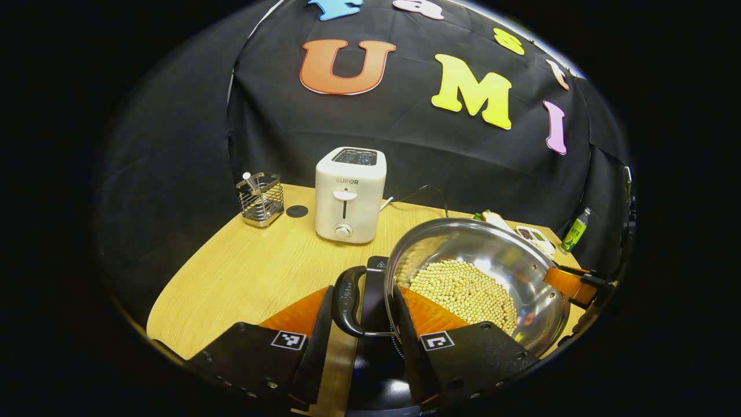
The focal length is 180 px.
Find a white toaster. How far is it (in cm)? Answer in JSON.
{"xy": [351, 169], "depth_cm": 28.2}
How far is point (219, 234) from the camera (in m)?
0.285
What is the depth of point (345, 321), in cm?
10.2
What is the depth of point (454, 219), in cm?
23.2
